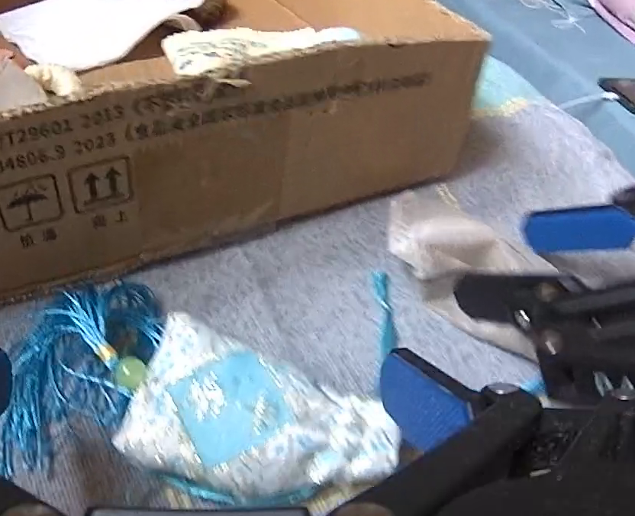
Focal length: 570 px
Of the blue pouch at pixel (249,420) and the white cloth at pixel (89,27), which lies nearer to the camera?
It looks like the blue pouch is nearer.
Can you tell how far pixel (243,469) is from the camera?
I'd estimate 14.2 cm.
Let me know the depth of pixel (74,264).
Pixel (74,264) sits about 18.7 cm away.
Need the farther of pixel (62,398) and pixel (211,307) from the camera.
It would be pixel (211,307).
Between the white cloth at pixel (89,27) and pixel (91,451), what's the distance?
Roughly 23.8 cm in a straight line.
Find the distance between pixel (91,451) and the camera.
I'd estimate 15.6 cm.
